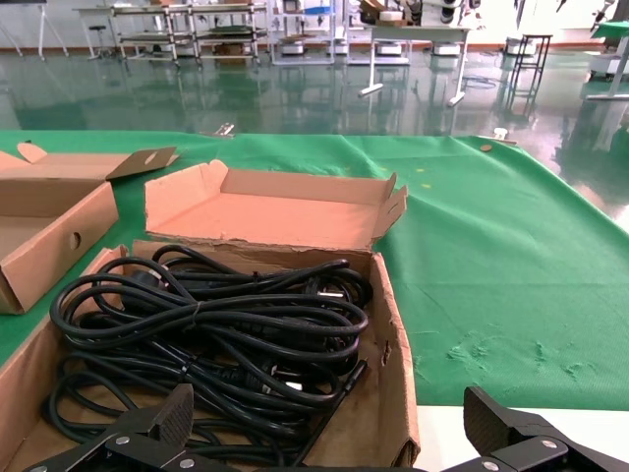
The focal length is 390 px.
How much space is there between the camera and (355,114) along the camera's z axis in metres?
3.168

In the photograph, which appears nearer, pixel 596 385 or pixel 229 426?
pixel 229 426

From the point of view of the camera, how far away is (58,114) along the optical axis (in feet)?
11.013

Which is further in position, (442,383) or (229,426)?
(442,383)

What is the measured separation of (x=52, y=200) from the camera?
1.559 feet

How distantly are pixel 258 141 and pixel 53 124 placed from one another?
128.41 inches

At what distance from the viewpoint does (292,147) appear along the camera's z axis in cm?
67.8

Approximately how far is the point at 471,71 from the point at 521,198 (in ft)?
14.311

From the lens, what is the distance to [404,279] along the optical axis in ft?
1.221

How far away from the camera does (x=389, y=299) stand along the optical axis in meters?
0.287

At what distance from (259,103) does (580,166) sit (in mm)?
2536

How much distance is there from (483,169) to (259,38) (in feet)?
16.222

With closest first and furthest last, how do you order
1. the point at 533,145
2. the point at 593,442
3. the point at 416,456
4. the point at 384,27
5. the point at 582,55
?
the point at 416,456
the point at 593,442
the point at 533,145
the point at 384,27
the point at 582,55

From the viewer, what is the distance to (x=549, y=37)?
3.732 meters

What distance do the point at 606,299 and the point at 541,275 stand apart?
0.181 ft

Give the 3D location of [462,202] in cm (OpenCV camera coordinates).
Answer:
(19.0, -4.7, 50.1)

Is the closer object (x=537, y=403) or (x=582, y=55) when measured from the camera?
(x=537, y=403)

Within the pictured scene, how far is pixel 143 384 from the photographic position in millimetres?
259

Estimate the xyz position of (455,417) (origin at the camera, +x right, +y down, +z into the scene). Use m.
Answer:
(0.091, 0.117, 0.250)

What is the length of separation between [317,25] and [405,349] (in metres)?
5.237

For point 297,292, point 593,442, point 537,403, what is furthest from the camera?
point 297,292

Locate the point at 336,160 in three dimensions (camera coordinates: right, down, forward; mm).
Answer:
(32, -125, 624)

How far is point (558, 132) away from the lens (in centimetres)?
275.9
